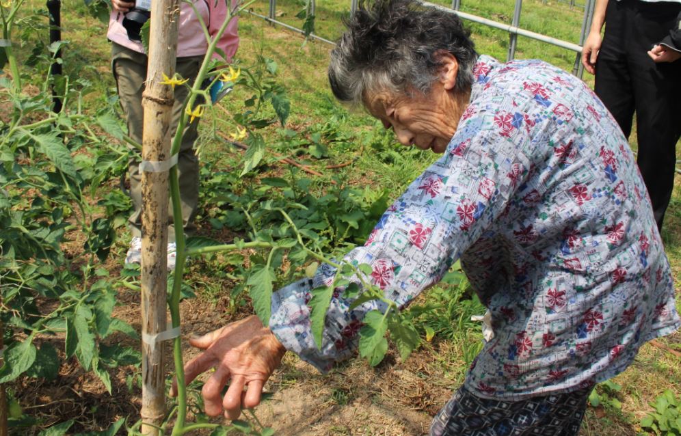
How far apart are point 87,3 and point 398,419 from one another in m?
1.65

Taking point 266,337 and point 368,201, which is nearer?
point 266,337

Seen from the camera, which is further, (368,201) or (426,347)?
(368,201)

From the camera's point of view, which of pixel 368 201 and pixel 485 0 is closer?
pixel 368 201

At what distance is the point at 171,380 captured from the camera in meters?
1.67

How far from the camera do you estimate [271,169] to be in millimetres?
3994

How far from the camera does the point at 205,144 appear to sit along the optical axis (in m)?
1.10

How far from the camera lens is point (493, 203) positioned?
1223 mm

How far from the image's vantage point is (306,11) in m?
1.34

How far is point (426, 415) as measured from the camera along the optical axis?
2.42m

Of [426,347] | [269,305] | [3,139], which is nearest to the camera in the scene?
[269,305]

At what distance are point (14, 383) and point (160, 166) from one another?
1355 millimetres

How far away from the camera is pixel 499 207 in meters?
1.24

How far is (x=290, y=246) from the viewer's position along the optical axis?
3.95 feet

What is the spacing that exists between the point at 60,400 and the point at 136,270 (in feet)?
2.99

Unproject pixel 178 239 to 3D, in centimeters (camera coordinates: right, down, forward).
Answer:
(-29, 4, 121)

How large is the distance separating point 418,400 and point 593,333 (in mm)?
1031

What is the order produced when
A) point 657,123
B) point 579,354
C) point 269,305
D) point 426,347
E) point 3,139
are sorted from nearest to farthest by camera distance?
point 269,305 → point 3,139 → point 579,354 → point 426,347 → point 657,123

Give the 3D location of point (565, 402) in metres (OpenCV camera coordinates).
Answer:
(0.59, 0.48, 1.78)

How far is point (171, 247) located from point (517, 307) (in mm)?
1732

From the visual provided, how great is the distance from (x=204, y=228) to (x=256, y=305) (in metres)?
2.29

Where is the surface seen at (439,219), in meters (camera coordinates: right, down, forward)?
(0.17, 0.00, 1.17)

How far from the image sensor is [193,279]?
2.92 m
